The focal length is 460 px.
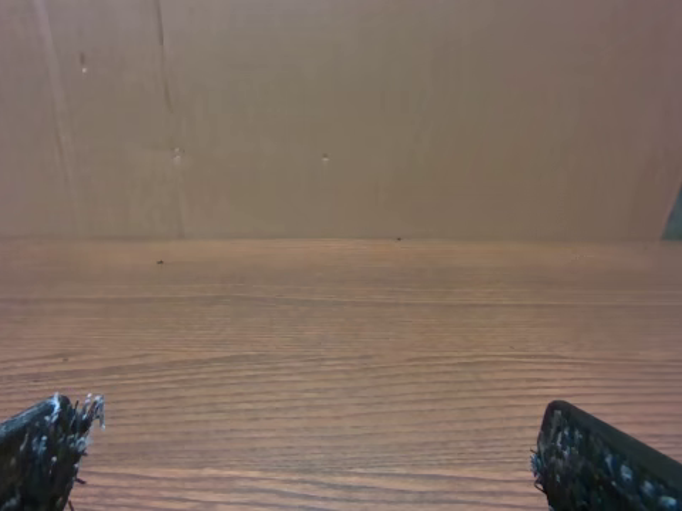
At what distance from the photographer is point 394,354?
414 mm

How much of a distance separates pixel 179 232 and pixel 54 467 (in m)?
0.576

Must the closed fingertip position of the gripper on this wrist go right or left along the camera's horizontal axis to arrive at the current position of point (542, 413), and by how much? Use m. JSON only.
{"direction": "right", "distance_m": 0.156}

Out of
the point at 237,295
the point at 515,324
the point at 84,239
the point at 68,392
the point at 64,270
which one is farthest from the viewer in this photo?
the point at 84,239

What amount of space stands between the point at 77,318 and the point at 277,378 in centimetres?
22.6

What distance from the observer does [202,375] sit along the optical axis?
378 millimetres

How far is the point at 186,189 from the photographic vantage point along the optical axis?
60.4cm

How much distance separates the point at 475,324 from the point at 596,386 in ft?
0.377

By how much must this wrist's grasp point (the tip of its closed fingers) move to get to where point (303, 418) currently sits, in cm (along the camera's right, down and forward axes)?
(-2.3, 8.6, 24.7)

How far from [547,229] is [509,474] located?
42.4cm

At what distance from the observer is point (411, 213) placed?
2.067ft

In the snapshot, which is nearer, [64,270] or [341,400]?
[341,400]

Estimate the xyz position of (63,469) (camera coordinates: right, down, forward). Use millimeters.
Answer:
(-52, 40, 84)

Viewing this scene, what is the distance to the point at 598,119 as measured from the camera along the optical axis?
58.8 centimetres

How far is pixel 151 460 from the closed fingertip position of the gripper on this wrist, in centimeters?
26.1

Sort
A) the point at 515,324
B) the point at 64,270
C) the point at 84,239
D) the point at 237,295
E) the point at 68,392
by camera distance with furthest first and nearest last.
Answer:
the point at 84,239 → the point at 64,270 → the point at 237,295 → the point at 515,324 → the point at 68,392

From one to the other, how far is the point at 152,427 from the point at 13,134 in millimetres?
464

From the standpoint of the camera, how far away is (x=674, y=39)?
55.1 centimetres

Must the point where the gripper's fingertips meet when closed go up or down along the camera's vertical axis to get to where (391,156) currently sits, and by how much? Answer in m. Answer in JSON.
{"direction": "up", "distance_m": 0.162}

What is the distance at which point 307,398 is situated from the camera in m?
0.361

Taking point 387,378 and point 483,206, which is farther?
point 483,206

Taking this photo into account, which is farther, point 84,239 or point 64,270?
point 84,239

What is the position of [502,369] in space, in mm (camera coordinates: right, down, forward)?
(137, 97, 399)

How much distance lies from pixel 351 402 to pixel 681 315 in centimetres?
36.3

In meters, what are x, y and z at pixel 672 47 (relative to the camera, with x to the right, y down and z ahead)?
(0.388, -0.244, 0.555)

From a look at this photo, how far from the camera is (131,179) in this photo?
0.595 m

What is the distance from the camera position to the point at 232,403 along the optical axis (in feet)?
1.152
